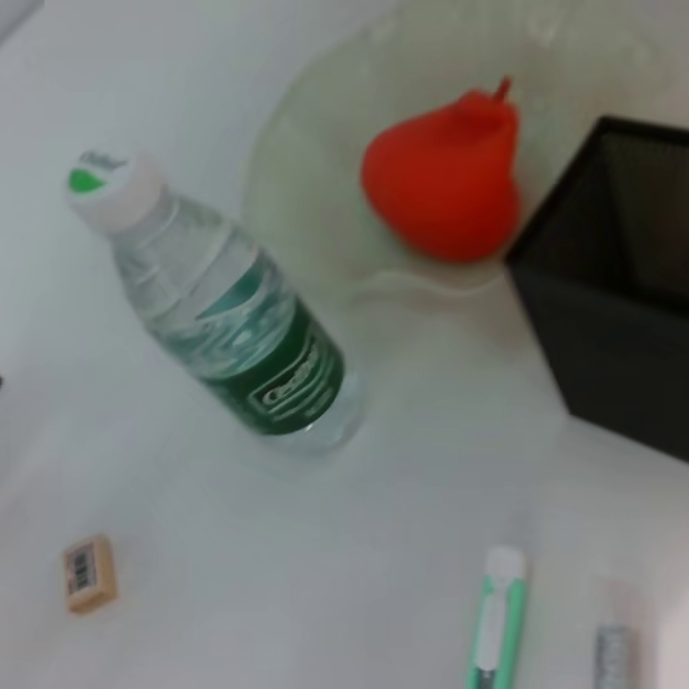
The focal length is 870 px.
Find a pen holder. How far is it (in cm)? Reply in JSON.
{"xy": [665, 287], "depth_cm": 37.1}
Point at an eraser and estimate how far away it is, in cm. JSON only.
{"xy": [92, 570], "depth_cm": 41.6}
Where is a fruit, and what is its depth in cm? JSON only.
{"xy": [442, 172], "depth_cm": 40.7}
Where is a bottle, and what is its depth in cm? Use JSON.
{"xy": [227, 323], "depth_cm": 34.2}
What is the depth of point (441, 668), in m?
0.337
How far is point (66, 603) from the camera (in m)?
0.412
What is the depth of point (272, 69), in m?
0.625
